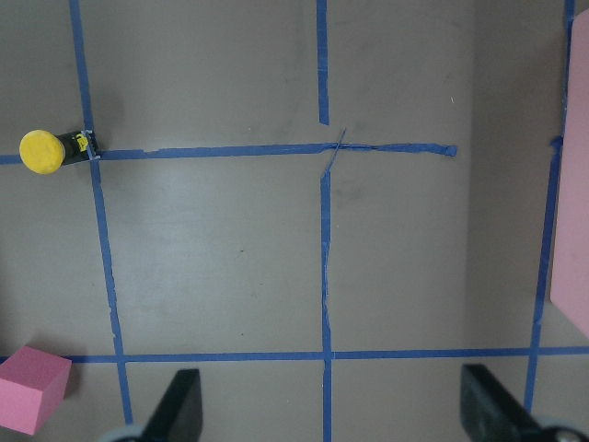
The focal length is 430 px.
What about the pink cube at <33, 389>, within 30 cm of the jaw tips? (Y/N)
N
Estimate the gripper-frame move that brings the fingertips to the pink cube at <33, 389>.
left 29.0 cm / down 14.6 cm / forward 26.9 cm
